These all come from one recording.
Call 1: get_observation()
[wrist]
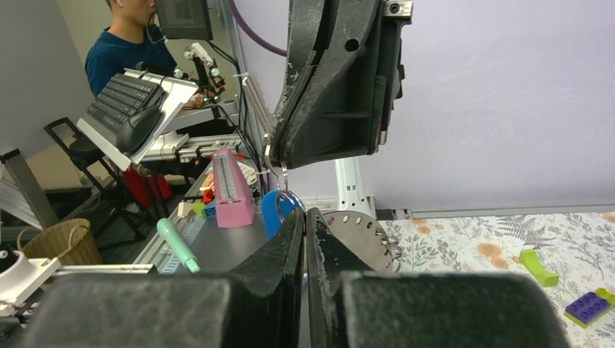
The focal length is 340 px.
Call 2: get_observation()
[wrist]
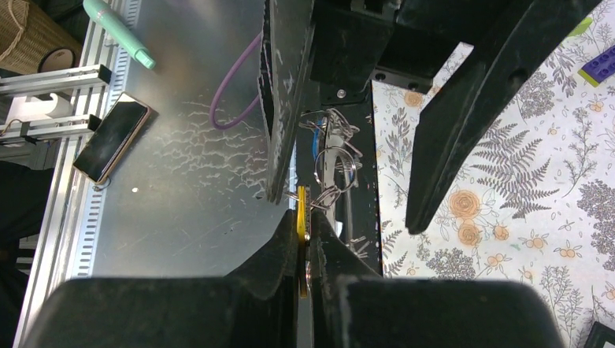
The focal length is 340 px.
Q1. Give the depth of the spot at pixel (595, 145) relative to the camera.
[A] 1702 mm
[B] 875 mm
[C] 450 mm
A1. C

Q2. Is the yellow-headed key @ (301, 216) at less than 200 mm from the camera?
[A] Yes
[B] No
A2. A

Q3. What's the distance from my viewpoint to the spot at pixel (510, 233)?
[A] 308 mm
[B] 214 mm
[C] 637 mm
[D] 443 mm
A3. D

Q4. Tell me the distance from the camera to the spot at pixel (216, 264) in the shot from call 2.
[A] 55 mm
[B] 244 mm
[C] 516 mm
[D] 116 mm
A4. C

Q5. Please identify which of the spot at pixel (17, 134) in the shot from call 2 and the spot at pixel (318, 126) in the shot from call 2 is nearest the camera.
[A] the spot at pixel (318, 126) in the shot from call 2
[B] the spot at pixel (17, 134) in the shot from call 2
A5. A

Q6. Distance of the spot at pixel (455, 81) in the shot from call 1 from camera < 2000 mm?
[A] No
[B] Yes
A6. B

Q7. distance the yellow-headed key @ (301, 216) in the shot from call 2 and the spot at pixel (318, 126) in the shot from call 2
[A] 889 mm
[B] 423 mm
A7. B

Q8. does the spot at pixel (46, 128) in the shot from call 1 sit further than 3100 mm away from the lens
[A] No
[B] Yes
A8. A

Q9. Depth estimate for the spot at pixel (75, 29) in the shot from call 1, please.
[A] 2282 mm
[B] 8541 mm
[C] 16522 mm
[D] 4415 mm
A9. A

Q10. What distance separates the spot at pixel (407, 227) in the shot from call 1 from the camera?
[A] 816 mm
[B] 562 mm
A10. A

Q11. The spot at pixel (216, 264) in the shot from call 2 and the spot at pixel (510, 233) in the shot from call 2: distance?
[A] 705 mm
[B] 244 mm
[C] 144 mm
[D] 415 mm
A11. D

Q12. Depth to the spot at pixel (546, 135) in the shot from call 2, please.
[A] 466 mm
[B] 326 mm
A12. A

